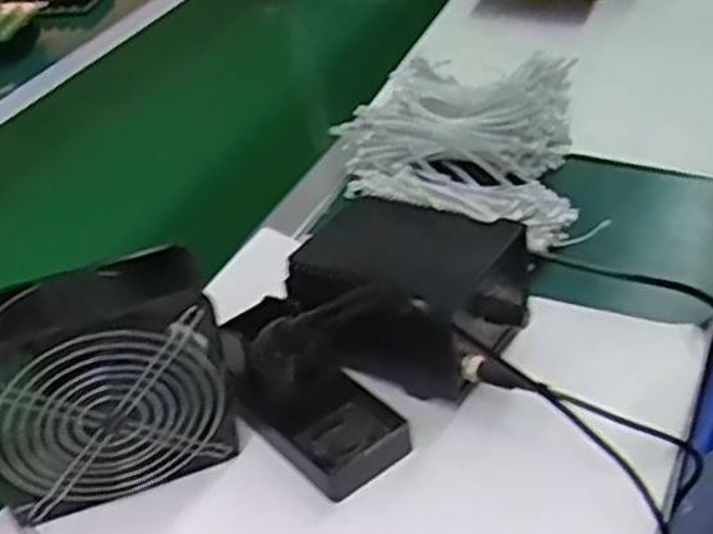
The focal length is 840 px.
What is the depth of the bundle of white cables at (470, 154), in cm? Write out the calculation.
Edge pixels: (330, 132), (569, 132)
Physical size ≈ 22.8 cm
Apparent size = 569 − 330 = 239 px
Distance from the camera = focal length × physical size / apparent size = 840 × 22.8 / 239 = 80.1 cm
